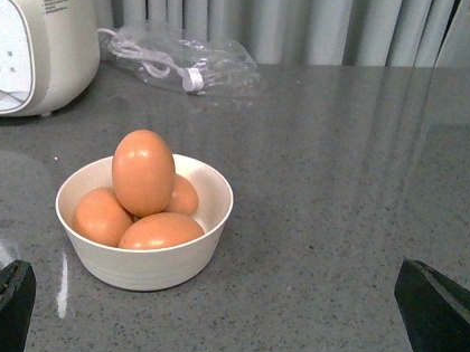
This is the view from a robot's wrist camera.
**Question:** A vertical line starts at the photo's centre and slides sideways. To reach a side edge without ever crossing the top egg seen at <144, 171>, which way should it slide, left or right?
**Answer:** Right.

**Question:** Suppose you trimmed away the left half of the picture. Would most of the round white bowl seen at <149, 262> remain?
**Answer:** No.

